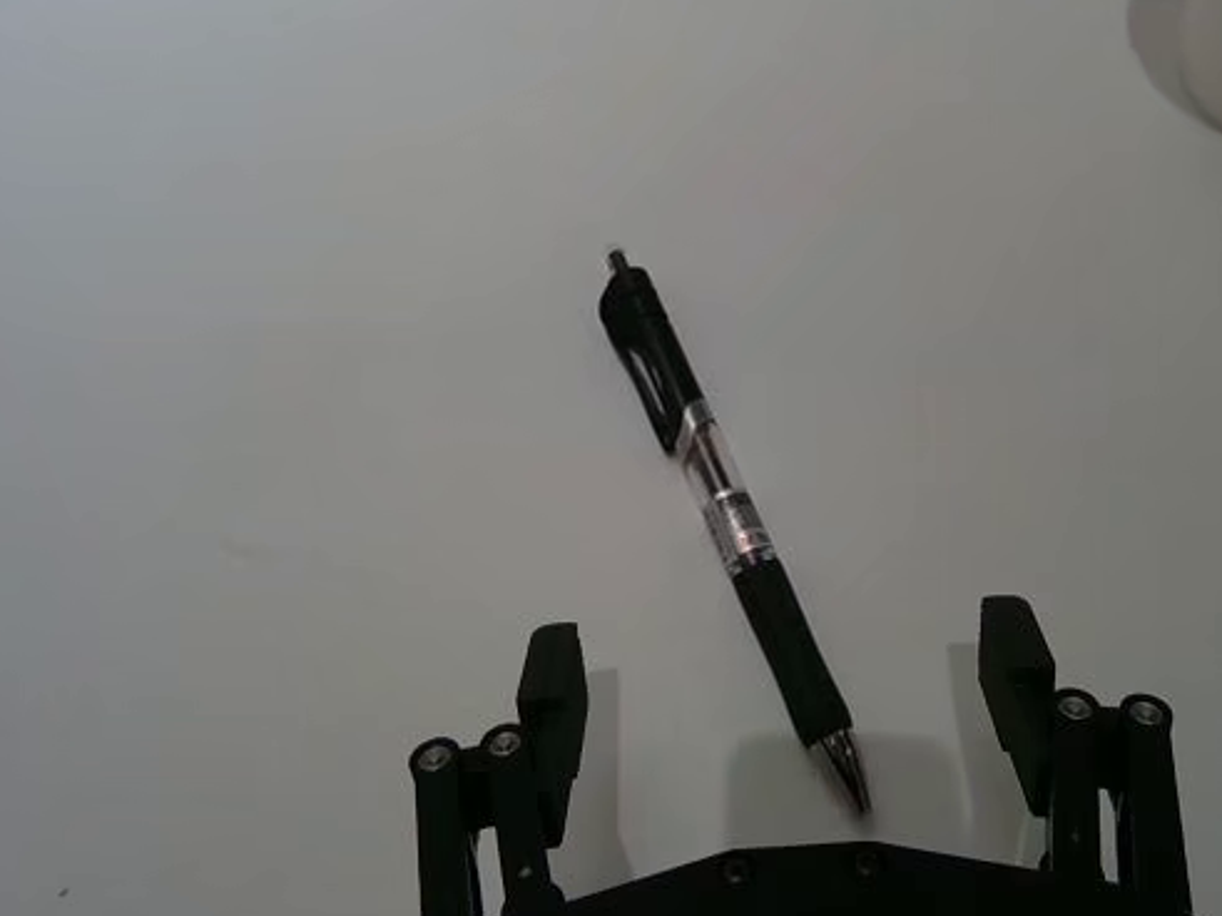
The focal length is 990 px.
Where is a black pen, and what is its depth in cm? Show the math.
Position in the image: (715, 496)
Endpoints: (607, 258), (860, 812)
Span in pixels = √((860 − 607)² + (812 − 258)²) = 609 px
Actual span ≈ 14.2 cm
Distance from the camera = focal length × actual span / span in pixels = 990 × 14.2 / 609 = 23.1 cm
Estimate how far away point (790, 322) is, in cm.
25.2
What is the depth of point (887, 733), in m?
0.204
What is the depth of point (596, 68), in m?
0.297
